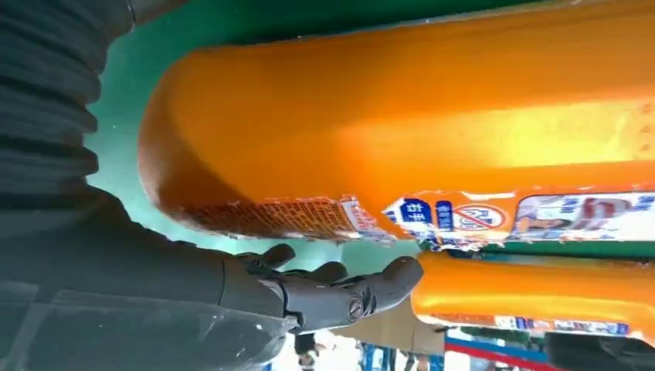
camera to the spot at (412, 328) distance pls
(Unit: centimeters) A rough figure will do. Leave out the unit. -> 74
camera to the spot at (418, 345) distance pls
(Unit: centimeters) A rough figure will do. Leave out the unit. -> 74
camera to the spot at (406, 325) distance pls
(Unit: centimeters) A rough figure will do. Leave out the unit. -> 75
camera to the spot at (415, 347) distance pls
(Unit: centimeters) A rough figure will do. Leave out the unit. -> 73
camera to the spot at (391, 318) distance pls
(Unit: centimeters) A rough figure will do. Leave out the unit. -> 77
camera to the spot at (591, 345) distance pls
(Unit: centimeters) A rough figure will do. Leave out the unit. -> 70
